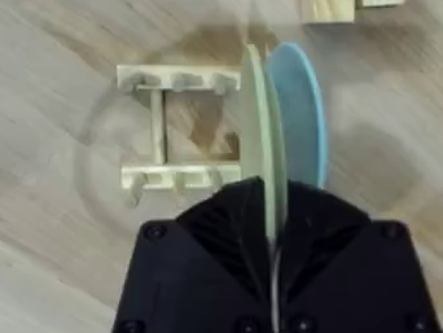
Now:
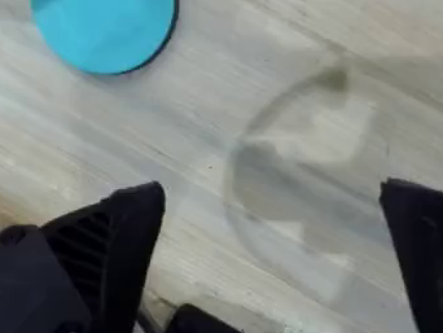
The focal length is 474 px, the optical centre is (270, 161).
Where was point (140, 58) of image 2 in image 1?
out of view
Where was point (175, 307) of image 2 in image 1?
out of view
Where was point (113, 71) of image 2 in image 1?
out of view
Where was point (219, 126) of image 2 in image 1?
out of view
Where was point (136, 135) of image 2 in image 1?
out of view
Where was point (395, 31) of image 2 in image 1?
[94, 245]
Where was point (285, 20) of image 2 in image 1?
out of view
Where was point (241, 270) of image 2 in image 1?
out of view
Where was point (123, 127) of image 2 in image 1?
out of view
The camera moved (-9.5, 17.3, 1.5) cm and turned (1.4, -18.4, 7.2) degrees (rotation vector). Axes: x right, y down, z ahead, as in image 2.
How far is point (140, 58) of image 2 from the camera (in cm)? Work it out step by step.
In image 1: out of view, so can't triangulate
Depth by eye: about 36.6 cm
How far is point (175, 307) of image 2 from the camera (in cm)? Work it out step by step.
In image 1: out of view, so can't triangulate
Depth by eye: about 41.4 cm
